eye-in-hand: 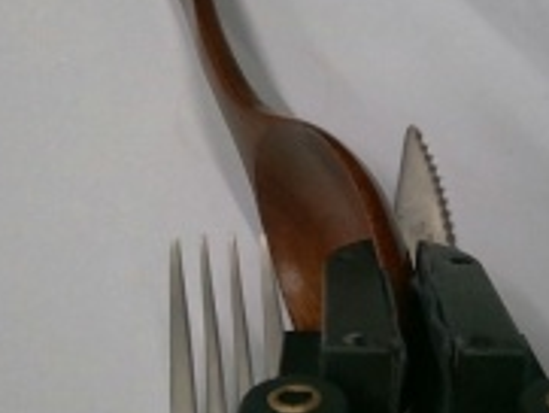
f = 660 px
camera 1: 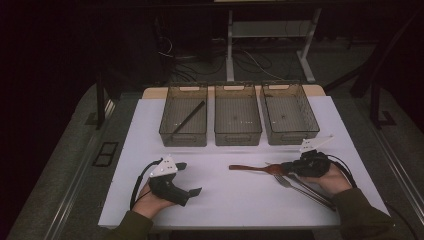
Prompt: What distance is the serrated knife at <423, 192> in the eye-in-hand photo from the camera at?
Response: approx. 135 millimeters

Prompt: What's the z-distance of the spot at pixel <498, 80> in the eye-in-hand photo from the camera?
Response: approx. 150 millimeters

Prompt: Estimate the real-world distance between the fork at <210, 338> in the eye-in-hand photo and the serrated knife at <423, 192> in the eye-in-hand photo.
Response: approx. 52 millimeters

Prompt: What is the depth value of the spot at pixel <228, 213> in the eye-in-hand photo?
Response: approx. 148 millimeters

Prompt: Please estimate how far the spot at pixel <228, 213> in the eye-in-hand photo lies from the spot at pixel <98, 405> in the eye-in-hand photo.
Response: approx. 48 millimeters

